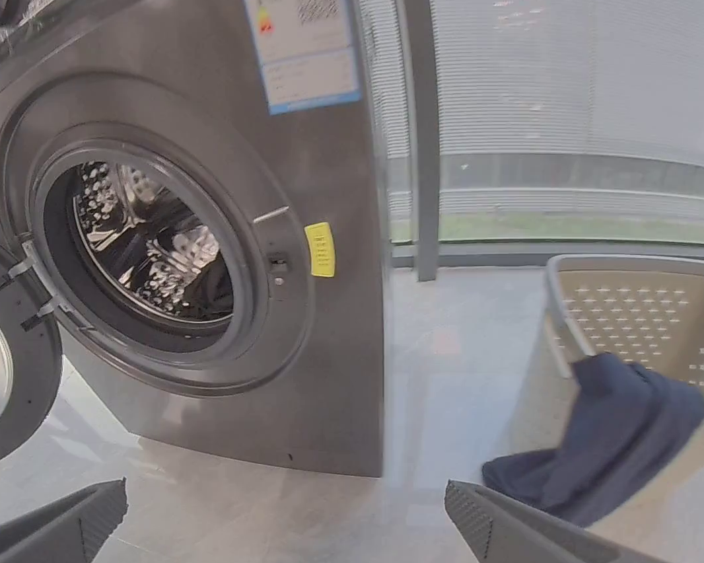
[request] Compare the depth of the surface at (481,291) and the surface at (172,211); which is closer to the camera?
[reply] the surface at (172,211)
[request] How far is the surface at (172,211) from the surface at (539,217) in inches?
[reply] 42.9 inches
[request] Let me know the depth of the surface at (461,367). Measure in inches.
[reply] 31.2 inches
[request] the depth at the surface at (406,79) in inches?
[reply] 31.2 inches
